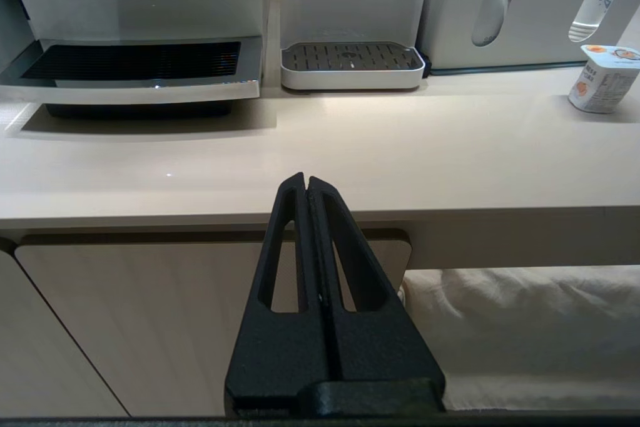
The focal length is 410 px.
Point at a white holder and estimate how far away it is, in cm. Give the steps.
Position in the image: (355, 28)
Endpoints: (281, 33), (416, 33)
Apparent size = 416 - 281 = 135 px
Actual size: about 18.9 cm
Distance from the camera = focal length * actual size / apparent size = 410 * 18.9 / 135 = 57.4 cm
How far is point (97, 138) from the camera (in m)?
0.469
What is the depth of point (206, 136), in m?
0.470
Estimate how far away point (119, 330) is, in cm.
51.2
